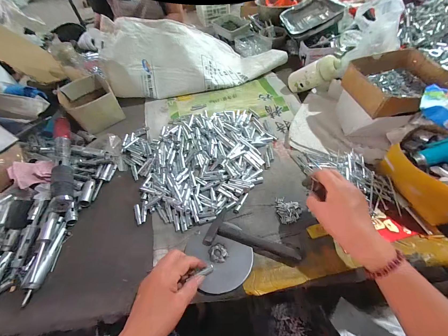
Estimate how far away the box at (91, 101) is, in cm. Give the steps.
Edges: (76, 79), (104, 130)
Actual size ≈ 17.8 cm
Size in the image = √((104 - 76)² + (130 - 79)²) = 58 px
Focal length ≈ 210 px
Depth = focal length × actual size / size in the image = 210 × 17.8 / 58 = 64.4 cm
